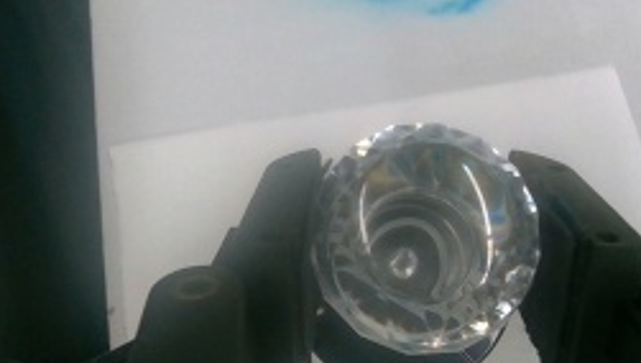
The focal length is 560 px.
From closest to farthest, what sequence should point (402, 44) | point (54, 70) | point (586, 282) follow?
point (586, 282), point (402, 44), point (54, 70)

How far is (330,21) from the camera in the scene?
0.569 feet

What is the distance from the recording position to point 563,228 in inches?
3.09

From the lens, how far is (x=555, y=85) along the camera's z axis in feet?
0.53

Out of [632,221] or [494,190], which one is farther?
[632,221]

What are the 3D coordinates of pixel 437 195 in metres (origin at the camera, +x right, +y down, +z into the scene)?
(0.019, 0.002, 0.088)

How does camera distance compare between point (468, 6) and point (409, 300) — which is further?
point (468, 6)

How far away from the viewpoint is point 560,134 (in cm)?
15.7

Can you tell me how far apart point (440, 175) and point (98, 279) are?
0.352ft

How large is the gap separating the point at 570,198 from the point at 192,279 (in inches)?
2.27

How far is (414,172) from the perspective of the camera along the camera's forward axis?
0.292 ft

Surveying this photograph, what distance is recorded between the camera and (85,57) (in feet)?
0.62

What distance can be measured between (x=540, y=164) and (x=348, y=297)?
4.2 cm

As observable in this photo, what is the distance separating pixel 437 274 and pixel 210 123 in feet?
0.33

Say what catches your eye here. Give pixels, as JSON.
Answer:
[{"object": "clear faceted knob", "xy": [425, 246]}]

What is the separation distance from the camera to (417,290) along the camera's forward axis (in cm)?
8.3

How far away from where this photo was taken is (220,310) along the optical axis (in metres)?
0.07

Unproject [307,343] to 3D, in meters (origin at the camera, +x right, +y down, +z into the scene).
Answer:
(-0.002, 0.024, 0.084)
